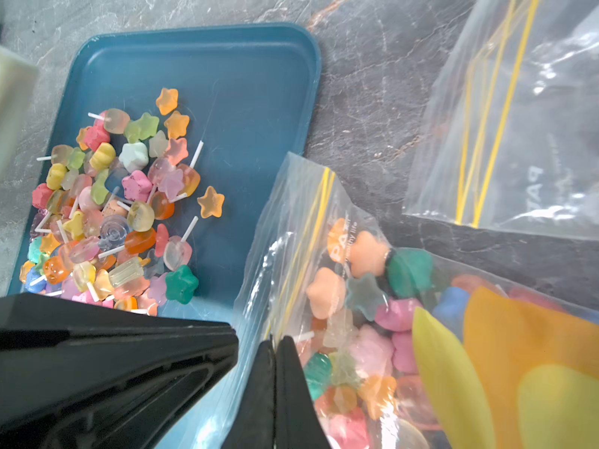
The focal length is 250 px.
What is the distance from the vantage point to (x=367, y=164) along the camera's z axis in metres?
0.156

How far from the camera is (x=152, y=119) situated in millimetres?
191

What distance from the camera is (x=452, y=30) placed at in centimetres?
15.0

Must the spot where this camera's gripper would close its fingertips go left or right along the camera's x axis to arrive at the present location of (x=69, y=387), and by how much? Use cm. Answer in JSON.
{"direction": "left", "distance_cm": 4.7}

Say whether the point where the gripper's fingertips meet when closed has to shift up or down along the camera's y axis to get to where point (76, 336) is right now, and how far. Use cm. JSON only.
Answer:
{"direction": "up", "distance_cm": 1.9}

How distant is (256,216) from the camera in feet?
0.545

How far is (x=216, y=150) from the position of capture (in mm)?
179

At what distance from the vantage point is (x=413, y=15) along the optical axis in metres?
0.157

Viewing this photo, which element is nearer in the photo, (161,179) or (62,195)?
(161,179)

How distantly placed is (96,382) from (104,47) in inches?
11.65

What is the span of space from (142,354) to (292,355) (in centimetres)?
4.6

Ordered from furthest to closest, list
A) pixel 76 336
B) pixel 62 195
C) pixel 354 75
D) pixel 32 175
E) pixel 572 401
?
pixel 32 175 > pixel 62 195 > pixel 354 75 > pixel 572 401 > pixel 76 336

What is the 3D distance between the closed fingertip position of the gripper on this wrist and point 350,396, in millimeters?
57

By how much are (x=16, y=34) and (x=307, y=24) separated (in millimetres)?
408

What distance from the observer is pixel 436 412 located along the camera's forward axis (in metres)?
0.121

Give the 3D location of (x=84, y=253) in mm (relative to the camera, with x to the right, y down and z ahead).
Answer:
(-172, 22, 183)

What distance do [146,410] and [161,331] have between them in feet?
0.102

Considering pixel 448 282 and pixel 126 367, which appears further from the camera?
pixel 448 282

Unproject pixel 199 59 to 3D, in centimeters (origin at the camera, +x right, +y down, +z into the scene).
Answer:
(-8.1, -12.4, 19.2)

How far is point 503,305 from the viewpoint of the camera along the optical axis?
0.404ft

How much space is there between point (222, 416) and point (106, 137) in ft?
0.747

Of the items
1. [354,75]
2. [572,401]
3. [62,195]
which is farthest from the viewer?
[62,195]

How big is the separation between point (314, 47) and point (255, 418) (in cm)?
18.3

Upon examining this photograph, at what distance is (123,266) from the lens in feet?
0.569

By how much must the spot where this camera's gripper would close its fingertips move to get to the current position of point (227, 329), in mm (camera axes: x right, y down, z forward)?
(-20, -8, 6)

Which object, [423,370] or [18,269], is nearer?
[423,370]

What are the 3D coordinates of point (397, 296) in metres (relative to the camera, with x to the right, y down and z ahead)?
(0.048, 0.033, 0.133)
